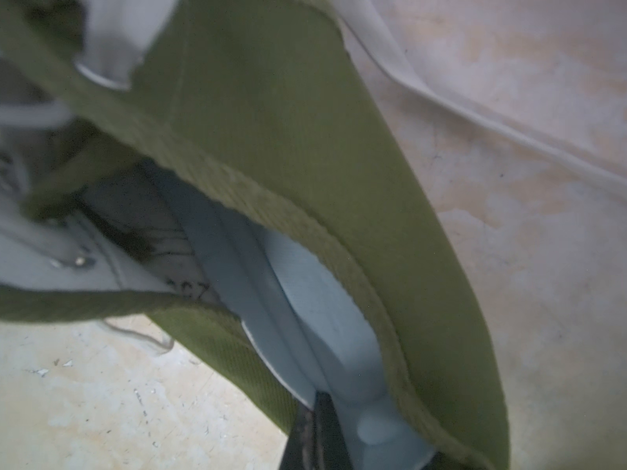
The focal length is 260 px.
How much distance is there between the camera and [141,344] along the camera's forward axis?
0.484 ft

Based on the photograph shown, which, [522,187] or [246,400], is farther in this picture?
[246,400]

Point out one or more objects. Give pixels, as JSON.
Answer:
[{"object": "olive green shoe", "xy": [290, 142]}, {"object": "pale blue insole", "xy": [311, 305]}]

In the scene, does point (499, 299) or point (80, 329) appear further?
point (80, 329)

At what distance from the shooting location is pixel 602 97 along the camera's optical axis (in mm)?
96

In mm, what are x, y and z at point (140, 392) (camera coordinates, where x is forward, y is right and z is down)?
(151, -101, 86)

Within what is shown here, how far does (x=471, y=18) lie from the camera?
0.336ft

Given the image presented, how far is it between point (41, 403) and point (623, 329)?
0.314 m

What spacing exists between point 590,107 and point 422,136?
58 mm

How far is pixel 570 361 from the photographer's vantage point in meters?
0.105

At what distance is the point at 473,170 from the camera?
0.106m

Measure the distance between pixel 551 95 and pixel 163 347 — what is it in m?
0.207

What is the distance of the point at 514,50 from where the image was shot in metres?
0.101

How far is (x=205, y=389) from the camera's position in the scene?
0.141 metres

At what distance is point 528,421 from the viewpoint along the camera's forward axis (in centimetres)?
10.9

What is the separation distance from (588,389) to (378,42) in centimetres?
15.8

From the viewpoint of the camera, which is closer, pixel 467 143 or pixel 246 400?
pixel 467 143

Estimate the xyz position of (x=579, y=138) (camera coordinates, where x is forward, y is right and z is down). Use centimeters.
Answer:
(9.8, 9.9, -3.4)
